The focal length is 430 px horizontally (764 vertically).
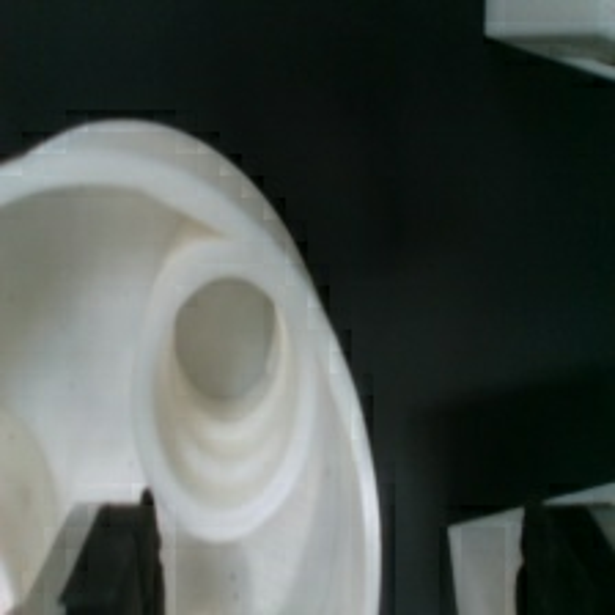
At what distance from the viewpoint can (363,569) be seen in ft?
0.304

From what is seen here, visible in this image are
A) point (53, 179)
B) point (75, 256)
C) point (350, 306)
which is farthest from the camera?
point (350, 306)

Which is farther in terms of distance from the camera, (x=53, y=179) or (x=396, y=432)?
(x=396, y=432)

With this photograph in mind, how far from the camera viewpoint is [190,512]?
0.080 metres

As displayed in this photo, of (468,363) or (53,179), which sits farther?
(468,363)

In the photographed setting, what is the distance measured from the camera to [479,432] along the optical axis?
0.414 feet

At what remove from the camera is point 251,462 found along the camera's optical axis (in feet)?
0.293

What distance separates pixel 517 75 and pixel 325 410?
0.068 meters

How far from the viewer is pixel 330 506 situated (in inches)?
4.28

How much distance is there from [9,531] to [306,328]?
0.187ft

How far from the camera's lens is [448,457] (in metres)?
0.125

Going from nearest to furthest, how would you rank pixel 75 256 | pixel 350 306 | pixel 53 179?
pixel 53 179
pixel 75 256
pixel 350 306

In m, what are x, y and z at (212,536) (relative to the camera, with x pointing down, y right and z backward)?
(0.025, -0.019, -0.082)

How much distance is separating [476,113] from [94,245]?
9.1 centimetres

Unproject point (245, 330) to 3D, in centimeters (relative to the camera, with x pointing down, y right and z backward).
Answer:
(0.4, -1.6, -10.5)

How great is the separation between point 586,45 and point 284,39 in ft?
0.206

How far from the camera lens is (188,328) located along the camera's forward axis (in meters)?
0.102

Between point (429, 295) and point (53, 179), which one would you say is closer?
point (53, 179)

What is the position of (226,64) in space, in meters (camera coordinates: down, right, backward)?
(-0.029, -0.019, -0.095)

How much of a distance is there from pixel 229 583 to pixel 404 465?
51mm

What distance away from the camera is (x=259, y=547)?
4.32 inches

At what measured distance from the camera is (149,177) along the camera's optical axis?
0.230 feet
